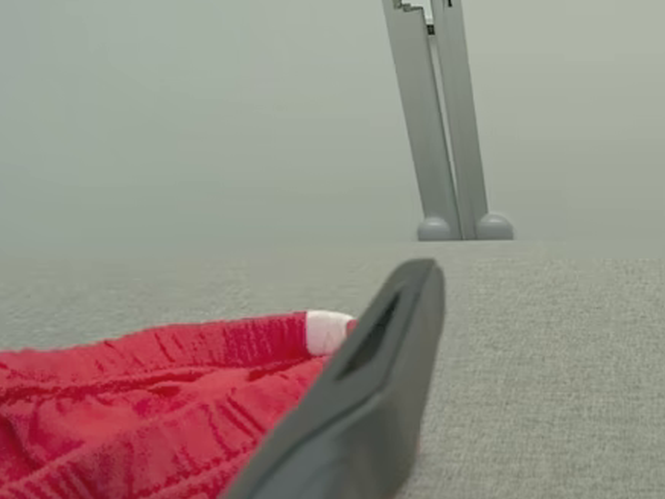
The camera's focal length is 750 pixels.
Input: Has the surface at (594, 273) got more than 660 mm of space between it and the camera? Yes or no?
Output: No.
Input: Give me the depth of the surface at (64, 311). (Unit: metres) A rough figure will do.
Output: 0.51 m.
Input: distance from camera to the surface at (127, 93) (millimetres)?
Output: 910 mm.
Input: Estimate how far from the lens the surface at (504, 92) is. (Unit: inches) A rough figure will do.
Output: 30 in.
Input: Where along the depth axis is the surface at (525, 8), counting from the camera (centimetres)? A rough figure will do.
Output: 71 cm.
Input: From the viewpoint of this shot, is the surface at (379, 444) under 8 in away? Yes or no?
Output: Yes.
